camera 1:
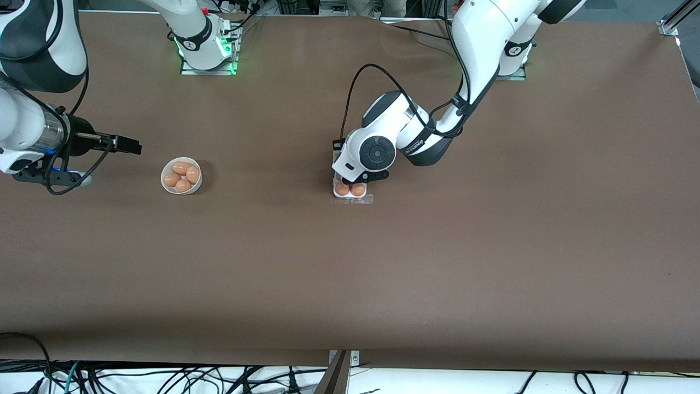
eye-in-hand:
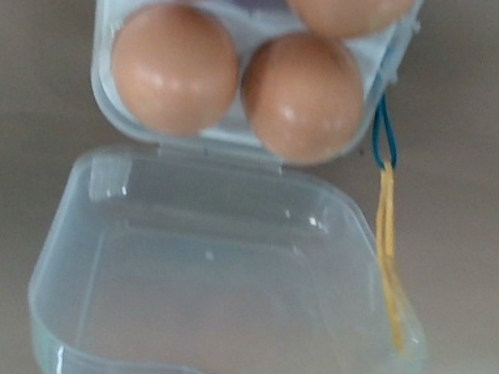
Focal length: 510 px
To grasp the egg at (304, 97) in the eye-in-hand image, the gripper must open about 1.6 in.
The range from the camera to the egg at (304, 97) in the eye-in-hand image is 6.7 in.
